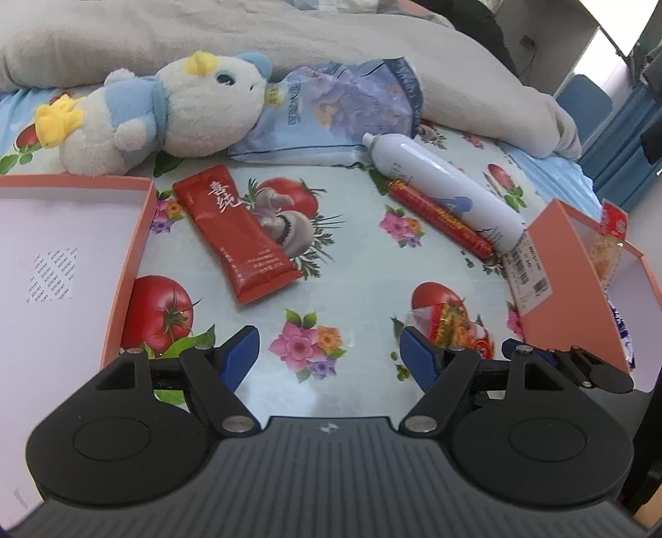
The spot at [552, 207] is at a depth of 0.283 metres.
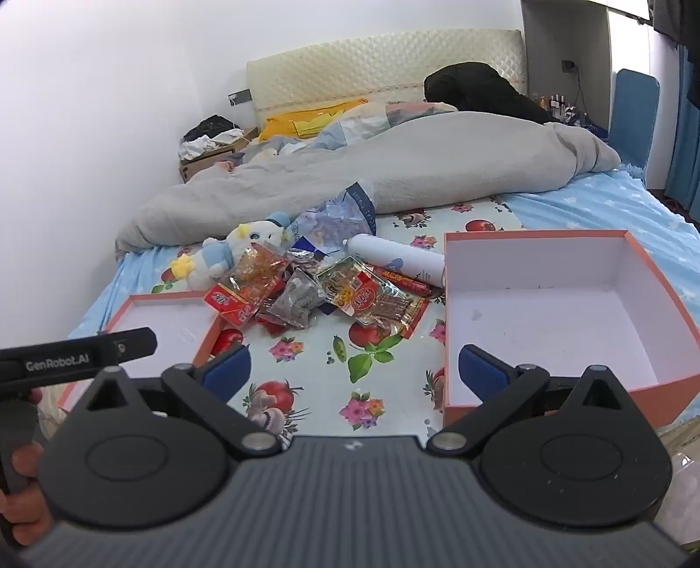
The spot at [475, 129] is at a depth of 0.888 metres.
